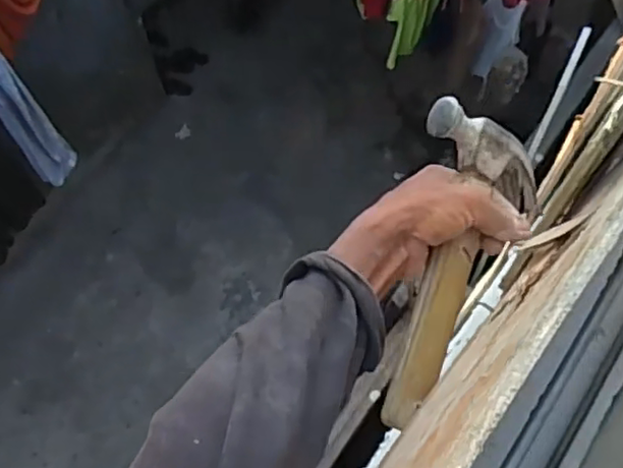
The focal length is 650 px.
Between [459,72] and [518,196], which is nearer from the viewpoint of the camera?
[518,196]

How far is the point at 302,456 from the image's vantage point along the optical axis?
359 millimetres

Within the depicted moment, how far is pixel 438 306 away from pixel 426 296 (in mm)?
12

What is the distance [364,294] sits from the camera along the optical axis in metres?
0.429

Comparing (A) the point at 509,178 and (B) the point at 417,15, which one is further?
(B) the point at 417,15

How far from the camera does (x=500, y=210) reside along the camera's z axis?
51.9 cm

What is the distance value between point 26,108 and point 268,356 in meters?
1.786

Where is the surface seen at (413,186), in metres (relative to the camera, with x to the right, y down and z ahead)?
(0.078, -0.036, 0.494)

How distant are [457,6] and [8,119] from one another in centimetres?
159.3

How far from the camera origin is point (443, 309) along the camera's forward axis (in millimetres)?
506

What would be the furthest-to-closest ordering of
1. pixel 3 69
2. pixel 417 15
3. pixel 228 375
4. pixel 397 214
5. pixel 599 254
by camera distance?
pixel 417 15 → pixel 3 69 → pixel 397 214 → pixel 228 375 → pixel 599 254

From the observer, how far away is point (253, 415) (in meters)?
0.338

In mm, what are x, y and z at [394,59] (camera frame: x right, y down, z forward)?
(328, -690, 2569)

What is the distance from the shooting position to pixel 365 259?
17.93 inches

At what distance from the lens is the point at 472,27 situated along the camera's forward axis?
2.373 m

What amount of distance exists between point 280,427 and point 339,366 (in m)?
0.073

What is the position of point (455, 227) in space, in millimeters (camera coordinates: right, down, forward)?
(108, -5, 487)

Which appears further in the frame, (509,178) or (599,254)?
(509,178)

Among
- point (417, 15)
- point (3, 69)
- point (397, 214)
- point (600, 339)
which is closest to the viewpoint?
point (600, 339)

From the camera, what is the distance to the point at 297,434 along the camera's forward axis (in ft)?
1.163

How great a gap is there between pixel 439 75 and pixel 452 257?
2.262 meters

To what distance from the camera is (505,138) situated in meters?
0.536

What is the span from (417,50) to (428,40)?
3.11 inches
